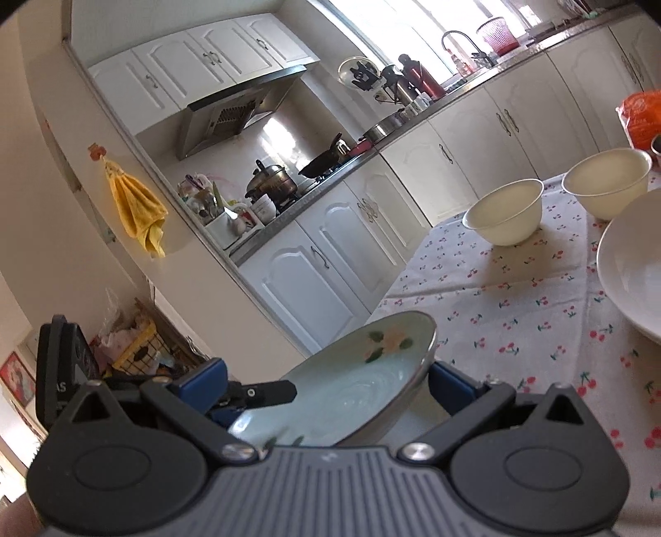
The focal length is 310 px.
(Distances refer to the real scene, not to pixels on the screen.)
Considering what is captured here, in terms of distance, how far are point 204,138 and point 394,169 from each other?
1.10 m

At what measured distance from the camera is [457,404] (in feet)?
0.32

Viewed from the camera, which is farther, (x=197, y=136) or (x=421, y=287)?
(x=197, y=136)

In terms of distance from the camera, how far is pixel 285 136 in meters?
1.89

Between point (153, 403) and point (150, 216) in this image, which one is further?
point (150, 216)

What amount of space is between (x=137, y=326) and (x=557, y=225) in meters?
1.42

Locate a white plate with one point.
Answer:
(632, 269)

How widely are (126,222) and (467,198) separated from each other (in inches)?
61.21

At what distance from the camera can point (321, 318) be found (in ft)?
4.23

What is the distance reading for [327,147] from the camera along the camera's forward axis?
2005 millimetres

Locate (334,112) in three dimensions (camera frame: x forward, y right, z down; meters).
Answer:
(1.834, 0.029, -1.176)

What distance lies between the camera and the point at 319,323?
4.198ft

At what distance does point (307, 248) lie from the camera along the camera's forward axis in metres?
1.30

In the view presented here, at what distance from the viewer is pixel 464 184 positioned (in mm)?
1462

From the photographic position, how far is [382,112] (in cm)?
182.8

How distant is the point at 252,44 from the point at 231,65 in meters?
0.29

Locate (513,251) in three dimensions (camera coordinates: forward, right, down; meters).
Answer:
(0.284, 0.192, -0.039)
